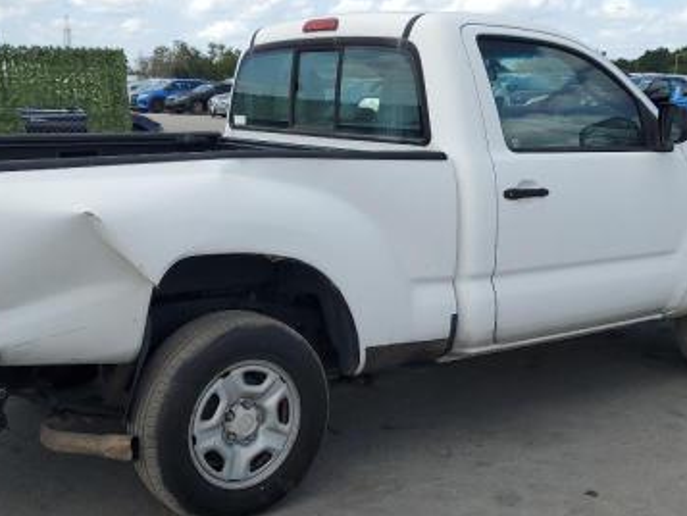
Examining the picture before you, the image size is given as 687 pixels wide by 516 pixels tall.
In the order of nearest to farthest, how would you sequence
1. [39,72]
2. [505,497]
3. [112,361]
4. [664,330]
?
1. [112,361]
2. [505,497]
3. [664,330]
4. [39,72]

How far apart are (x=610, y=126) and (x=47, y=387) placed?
2845 mm

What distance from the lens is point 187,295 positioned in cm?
375

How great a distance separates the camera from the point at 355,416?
16.2ft

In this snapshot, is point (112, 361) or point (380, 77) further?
point (380, 77)

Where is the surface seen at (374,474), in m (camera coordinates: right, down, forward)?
(0.13, 0.90, 4.22)

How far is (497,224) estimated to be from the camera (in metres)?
4.19

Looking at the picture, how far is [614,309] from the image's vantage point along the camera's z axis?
481 cm

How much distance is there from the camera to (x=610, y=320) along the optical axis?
190 inches

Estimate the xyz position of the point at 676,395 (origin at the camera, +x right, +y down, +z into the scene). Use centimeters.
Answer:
(171, 71, 531)

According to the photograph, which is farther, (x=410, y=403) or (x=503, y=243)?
(x=410, y=403)

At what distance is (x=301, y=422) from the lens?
3760 mm

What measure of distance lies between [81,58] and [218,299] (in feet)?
42.2

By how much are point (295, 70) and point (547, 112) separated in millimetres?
1251

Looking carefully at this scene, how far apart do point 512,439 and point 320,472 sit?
0.97 meters

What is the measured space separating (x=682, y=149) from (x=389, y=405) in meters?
1.91

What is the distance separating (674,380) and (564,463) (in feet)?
4.89

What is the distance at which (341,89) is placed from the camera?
4.72 m

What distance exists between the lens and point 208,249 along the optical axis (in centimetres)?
340

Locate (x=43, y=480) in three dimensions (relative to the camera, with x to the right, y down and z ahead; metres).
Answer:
(-1.24, 0.92, 4.11)

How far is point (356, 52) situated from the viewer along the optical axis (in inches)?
181

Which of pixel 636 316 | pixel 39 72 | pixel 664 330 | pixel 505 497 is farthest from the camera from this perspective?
pixel 39 72

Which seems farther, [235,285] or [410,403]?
[410,403]
